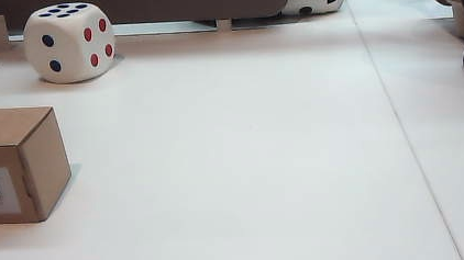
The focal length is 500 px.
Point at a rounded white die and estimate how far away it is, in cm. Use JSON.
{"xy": [68, 35], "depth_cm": 59.4}
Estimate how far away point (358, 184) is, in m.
0.40
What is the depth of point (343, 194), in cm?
38.7
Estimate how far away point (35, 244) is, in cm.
36.0
